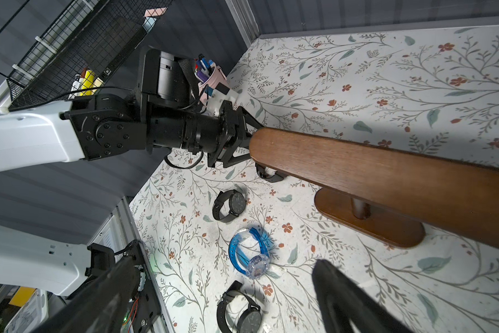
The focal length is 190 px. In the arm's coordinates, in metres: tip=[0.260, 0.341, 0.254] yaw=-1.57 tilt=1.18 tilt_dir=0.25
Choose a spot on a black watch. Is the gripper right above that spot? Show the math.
Black watch: at (237, 202)
Spot straight below the gripper: (314, 298)
Gap right in the image ≈ -0.102 m
Gap up in the image ≈ 0.149 m
Image right, in the arm's axes = (cos(yaw), sin(yaw)) = (cos(-1.57), sin(-1.57)) = (0.001, -1.000)
Image up, in the arm's axes = (-sin(yaw), cos(yaw)) = (1.000, 0.001)
Move = gap right × image right + gap up × image up = -0.102 × (0.001, -1.000) + 0.149 × (1.000, 0.001) = (0.149, 0.102) m
Goal = tip + move = (0.260, 0.341) + (0.149, 0.102) = (0.409, 0.443) m
Length of the move = √(0.149² + 0.102²) = 0.181 m
Lined up (within 0.02 m)? 0.181 ≥ 0.02, so no
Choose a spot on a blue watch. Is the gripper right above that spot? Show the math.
Blue watch: at (256, 265)
Spot straight below the gripper: (314, 298)
Gap right in the image ≈ -0.069 m
Gap up in the image ≈ 0.039 m
Image right, in the arm's axes = (cos(yaw), sin(yaw)) = (cos(-1.57), sin(-1.57)) = (0.001, -1.000)
Image up, in the arm's axes = (-sin(yaw), cos(yaw)) = (1.000, 0.001)
Move = gap right × image right + gap up × image up = -0.069 × (0.001, -1.000) + 0.039 × (1.000, 0.001) = (0.039, 0.069) m
Goal = tip + move = (0.260, 0.341) + (0.039, 0.069) = (0.299, 0.410) m
Length of the move = √(0.039² + 0.069²) = 0.079 m
Lined up (within 0.02 m)? 0.079 ≥ 0.02, so no
